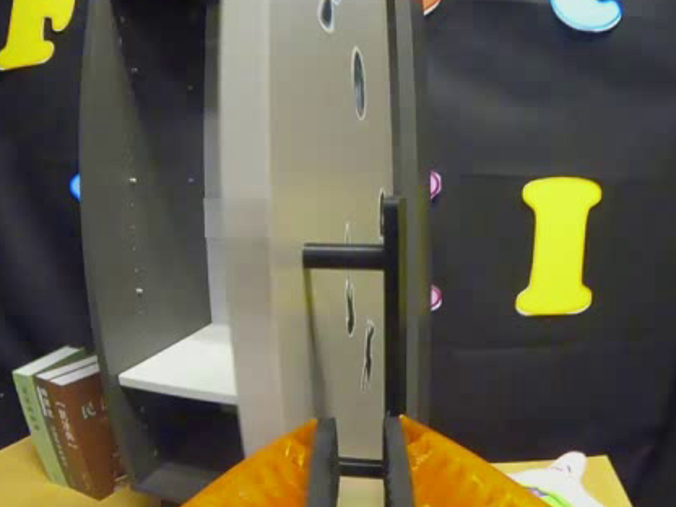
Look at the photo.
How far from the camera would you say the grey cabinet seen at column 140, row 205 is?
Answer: The depth is 66.2 cm.
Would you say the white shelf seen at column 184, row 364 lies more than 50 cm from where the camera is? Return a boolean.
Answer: True
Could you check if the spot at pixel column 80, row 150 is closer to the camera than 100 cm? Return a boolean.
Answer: True
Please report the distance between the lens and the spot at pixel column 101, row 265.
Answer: Looks like 58.9 cm.
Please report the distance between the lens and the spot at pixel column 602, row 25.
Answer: Around 87.4 cm.
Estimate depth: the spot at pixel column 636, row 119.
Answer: That's 89.4 cm.
